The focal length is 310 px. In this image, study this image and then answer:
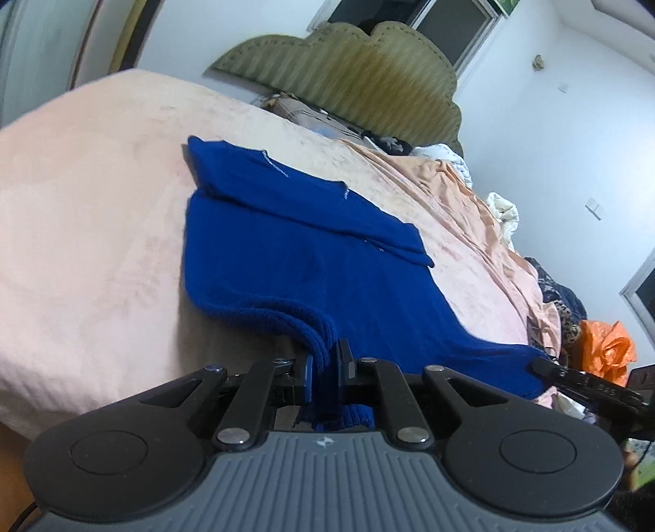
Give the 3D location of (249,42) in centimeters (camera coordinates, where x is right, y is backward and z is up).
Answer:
(-38.6, -119.2, 115.6)

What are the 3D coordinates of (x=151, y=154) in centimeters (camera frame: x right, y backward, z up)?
(-23.8, -34.6, 15.9)

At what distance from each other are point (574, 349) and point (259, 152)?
0.962 metres

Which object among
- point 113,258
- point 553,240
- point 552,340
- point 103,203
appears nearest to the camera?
point 113,258

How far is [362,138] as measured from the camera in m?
1.498

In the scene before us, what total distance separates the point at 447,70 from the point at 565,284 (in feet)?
5.617

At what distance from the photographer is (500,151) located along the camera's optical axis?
2.188 metres

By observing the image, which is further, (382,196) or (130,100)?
(382,196)

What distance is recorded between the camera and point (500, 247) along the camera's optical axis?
2.926 feet

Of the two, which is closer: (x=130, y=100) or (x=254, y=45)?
(x=130, y=100)

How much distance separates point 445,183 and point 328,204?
725 millimetres

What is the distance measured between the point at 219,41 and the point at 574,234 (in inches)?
99.67

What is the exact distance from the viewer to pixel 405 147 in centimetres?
144.1

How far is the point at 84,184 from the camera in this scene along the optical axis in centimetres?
23.8

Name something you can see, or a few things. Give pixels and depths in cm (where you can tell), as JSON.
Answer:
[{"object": "pink blanket", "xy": [90, 212], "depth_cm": 22.2}, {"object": "orange bag", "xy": [606, 348]}, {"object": "blue knit garment", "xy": [294, 262], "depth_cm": 33.3}]

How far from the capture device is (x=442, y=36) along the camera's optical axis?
4.961 feet

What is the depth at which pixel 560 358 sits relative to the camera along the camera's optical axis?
0.658m

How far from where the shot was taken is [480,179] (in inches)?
93.04
